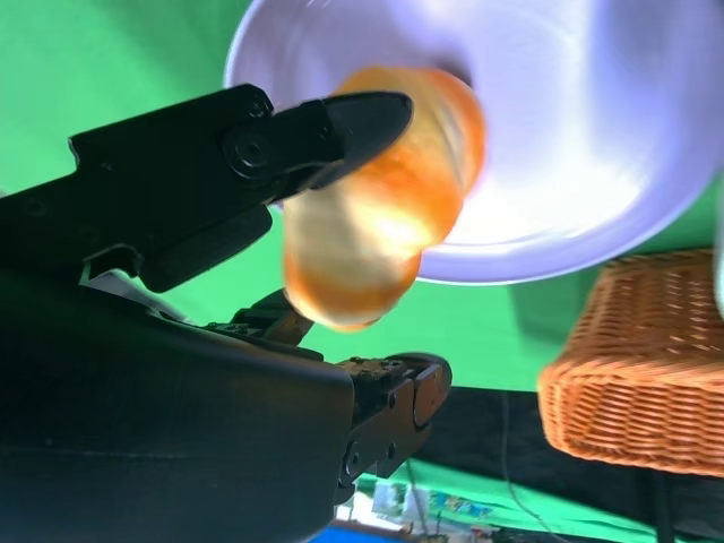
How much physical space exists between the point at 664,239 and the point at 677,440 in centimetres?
16.9

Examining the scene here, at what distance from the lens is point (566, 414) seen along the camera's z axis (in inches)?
12.59

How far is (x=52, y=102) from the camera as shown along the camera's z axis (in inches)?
8.74

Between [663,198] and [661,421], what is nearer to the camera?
[663,198]

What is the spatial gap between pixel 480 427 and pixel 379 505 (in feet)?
0.867

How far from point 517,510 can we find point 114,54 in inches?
32.40

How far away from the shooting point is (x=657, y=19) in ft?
0.468

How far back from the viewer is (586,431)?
340 mm

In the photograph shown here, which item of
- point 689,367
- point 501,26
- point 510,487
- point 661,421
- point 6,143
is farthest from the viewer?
point 510,487

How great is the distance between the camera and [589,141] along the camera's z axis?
0.186 m

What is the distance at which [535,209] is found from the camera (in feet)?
0.737

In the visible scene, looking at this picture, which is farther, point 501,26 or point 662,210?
point 662,210

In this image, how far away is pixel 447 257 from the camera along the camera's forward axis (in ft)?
0.883

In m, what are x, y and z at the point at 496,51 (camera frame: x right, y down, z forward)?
(0.047, -0.081, 0.161)

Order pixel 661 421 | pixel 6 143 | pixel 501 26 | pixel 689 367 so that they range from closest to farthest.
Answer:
pixel 501 26
pixel 689 367
pixel 6 143
pixel 661 421

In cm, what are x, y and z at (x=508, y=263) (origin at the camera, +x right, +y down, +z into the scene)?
(8.2, -0.4, 25.7)

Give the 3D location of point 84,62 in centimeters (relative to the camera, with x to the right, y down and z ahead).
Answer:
(-13.0, -9.5, 19.8)

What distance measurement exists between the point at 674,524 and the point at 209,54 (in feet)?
2.722

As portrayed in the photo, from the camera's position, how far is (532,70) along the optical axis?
164 millimetres

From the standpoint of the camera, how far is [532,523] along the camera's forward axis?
0.795m

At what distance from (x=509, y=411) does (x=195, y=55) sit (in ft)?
2.422

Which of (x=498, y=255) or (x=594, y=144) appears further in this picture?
(x=498, y=255)

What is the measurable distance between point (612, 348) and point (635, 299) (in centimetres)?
4.0
